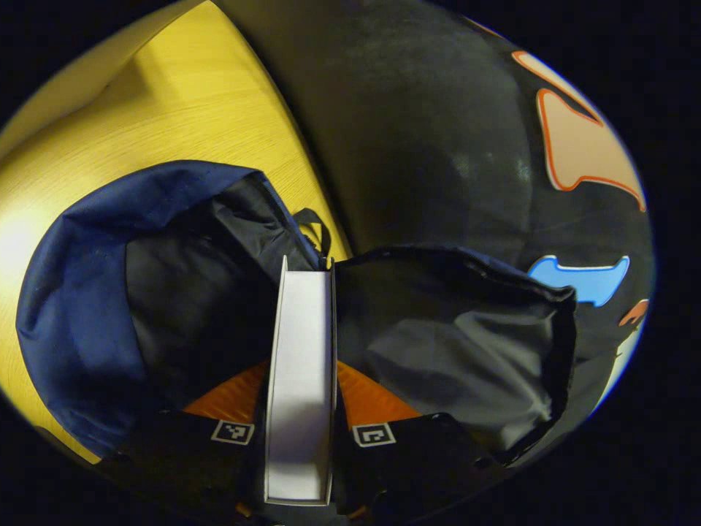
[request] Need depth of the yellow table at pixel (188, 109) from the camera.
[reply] 5.6 in
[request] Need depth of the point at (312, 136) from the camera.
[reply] 11.9 in
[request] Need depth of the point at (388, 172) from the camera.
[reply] 11.4 in
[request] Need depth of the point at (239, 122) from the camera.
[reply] 7.9 in
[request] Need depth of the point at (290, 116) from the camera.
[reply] 11.1 in
